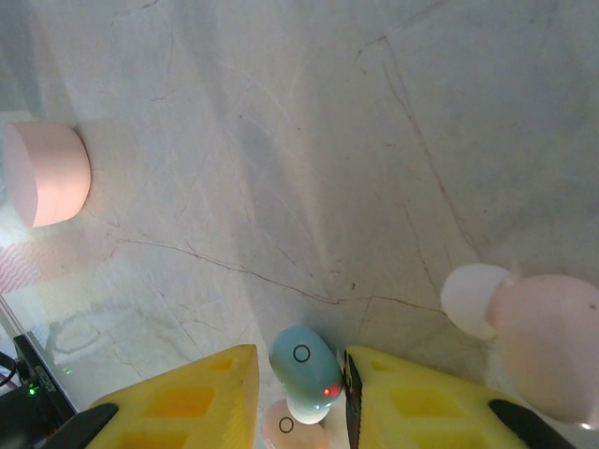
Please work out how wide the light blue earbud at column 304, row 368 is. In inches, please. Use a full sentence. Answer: The width across the light blue earbud at column 304, row 368 works out to 0.6 in.
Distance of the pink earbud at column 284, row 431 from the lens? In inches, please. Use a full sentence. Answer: The camera's distance to the pink earbud at column 284, row 431 comes out to 4.0 in.
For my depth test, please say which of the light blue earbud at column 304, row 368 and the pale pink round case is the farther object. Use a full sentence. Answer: Between the pale pink round case and the light blue earbud at column 304, row 368, the one that lies farther from the camera is the pale pink round case.
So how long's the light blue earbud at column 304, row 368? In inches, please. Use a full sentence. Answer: Physically, the light blue earbud at column 304, row 368 is about 1.0 in in length.
